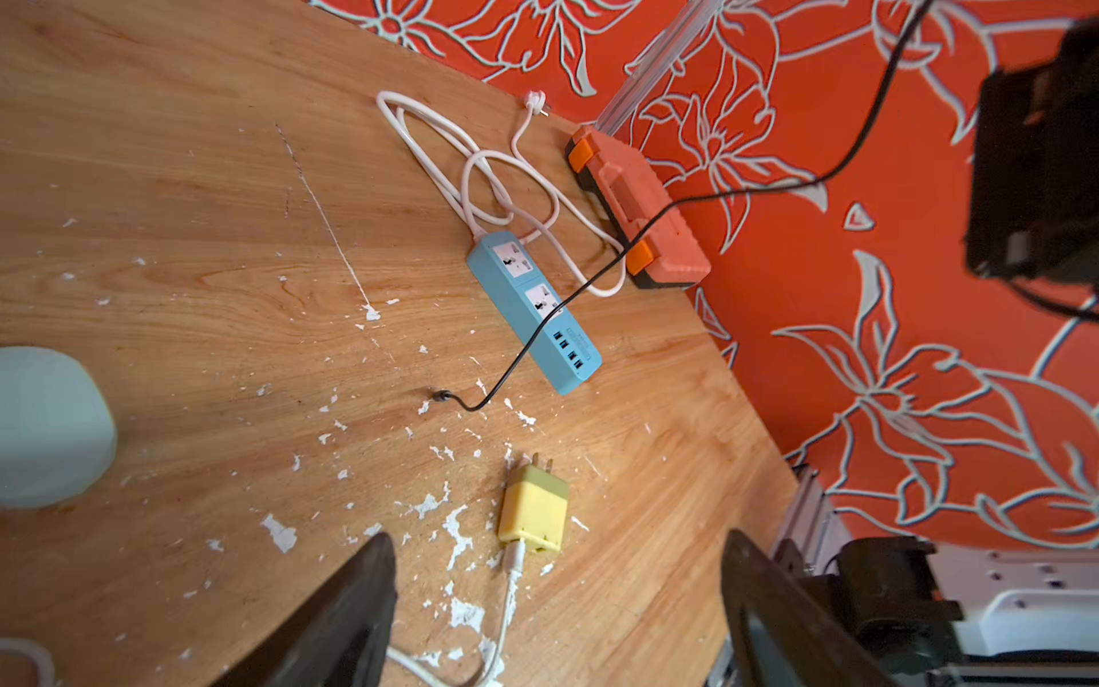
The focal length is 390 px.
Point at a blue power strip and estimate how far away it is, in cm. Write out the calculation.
Position in the image: (536, 310)
Edge pixels: (481, 237), (584, 381)
Size in the image = sqrt((584 - 481)**2 + (381 - 237)**2) = 177 px
Actual size ~ 15.6 cm
Distance = focal length * actual size / size in the image = 390 * 15.6 / 177 = 34.4 cm
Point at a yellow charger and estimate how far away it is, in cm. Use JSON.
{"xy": [533, 513], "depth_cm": 25.8}
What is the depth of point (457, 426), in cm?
28.3
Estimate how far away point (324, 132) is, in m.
0.34
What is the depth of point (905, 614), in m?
0.31
